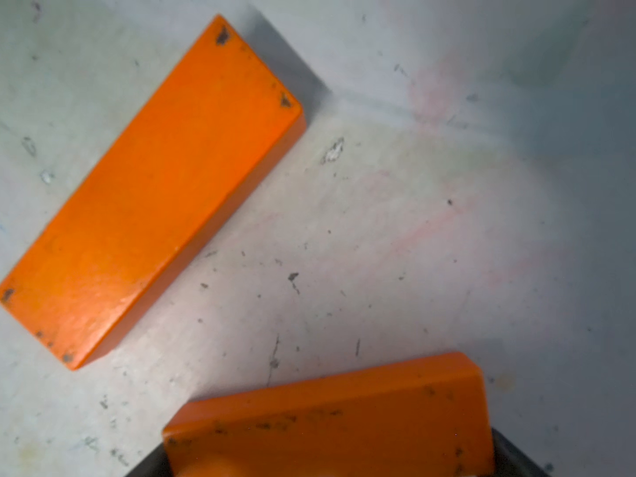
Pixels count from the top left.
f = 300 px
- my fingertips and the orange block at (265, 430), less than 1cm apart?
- No
